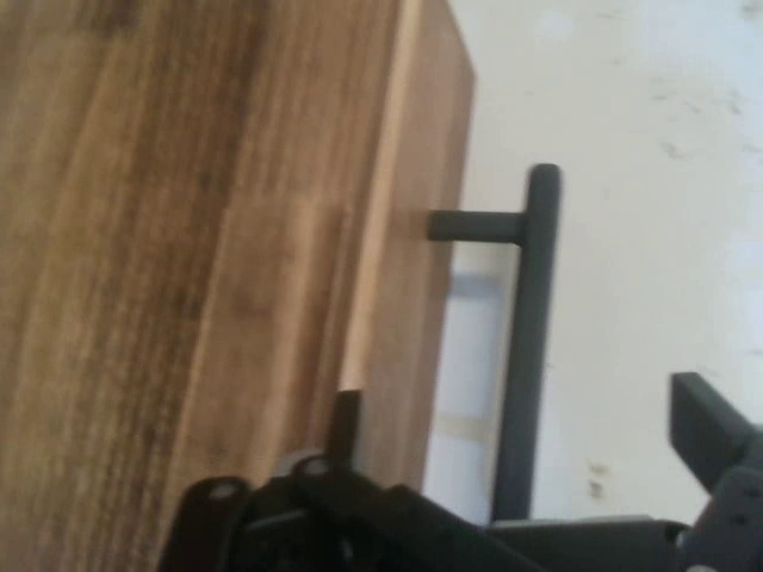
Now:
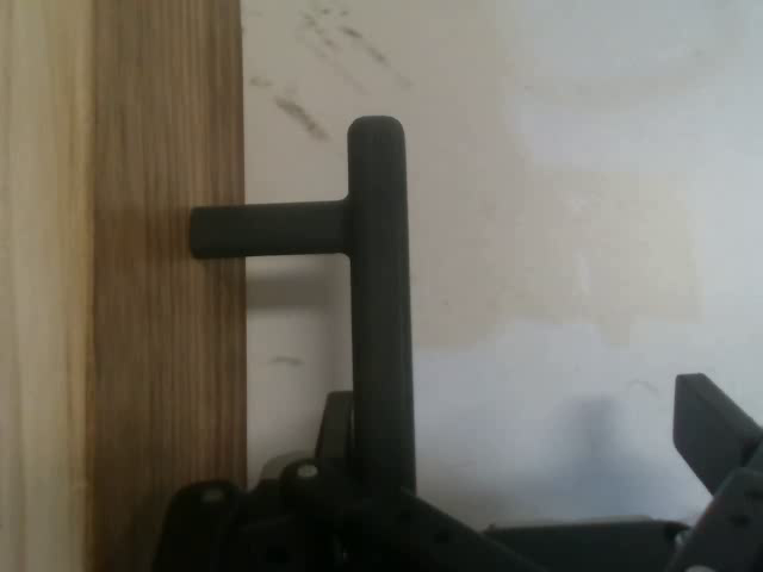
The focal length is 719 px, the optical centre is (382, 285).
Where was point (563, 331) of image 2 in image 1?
out of view
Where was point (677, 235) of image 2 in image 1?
out of view
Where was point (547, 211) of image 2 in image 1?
out of view
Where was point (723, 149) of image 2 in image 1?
out of view
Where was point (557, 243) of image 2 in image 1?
out of view
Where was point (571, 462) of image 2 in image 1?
out of view
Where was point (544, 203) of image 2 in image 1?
out of view
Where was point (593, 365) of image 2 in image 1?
out of view
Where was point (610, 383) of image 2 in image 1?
out of view
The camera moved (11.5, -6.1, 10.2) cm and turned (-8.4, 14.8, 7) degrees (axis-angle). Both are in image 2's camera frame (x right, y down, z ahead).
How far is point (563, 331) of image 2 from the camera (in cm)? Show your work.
In image 1: out of view, so can't triangulate
Depth ≈ 23.9 cm
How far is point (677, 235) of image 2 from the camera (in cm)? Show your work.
In image 1: out of view, so can't triangulate
Depth ≈ 23.9 cm
